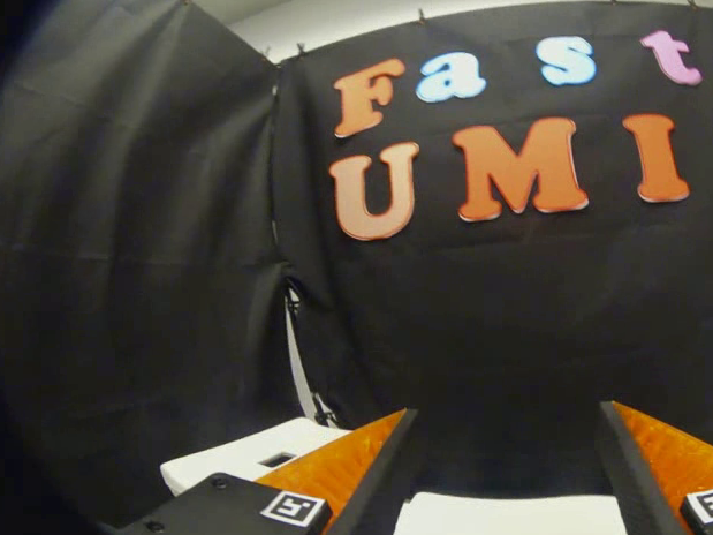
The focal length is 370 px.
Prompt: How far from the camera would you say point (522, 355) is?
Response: 109 centimeters

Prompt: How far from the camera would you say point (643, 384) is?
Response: 89 centimeters

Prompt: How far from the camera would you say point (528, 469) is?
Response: 112 centimeters

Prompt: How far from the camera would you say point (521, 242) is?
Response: 106 centimeters

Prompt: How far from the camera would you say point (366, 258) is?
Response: 134 centimeters

